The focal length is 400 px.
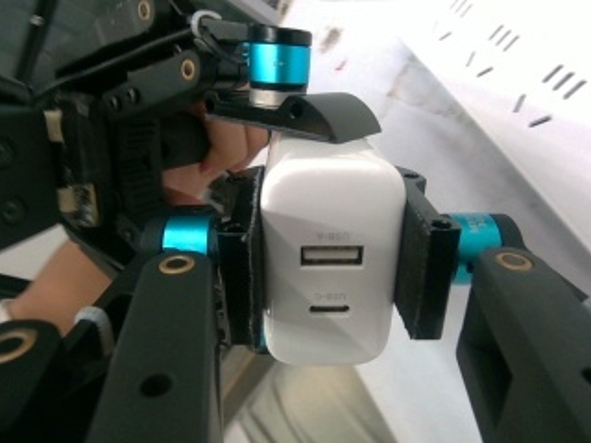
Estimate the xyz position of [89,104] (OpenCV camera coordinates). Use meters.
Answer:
(-0.067, -0.038, 0.128)

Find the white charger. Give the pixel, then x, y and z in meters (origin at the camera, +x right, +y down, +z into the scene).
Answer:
(327, 268), at (0.008, 0.011, 0.098)

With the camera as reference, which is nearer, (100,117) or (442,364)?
(100,117)

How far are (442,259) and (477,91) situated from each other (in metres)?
0.124

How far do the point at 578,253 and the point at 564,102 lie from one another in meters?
0.056

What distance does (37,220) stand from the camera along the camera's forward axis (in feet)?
0.482

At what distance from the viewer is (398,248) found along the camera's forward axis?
0.320ft

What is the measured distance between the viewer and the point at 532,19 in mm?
165

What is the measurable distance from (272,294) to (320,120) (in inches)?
1.92

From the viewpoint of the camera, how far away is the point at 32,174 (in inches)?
5.57

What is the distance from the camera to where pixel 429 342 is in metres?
0.191

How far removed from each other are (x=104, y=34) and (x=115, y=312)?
8.6cm

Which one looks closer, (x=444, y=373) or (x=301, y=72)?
(x=301, y=72)

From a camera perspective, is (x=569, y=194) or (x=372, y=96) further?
(x=372, y=96)

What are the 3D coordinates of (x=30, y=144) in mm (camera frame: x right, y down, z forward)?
(-93, -27, 139)

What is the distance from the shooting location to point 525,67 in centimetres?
16.0

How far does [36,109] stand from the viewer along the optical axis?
138mm

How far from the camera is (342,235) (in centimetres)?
9.5
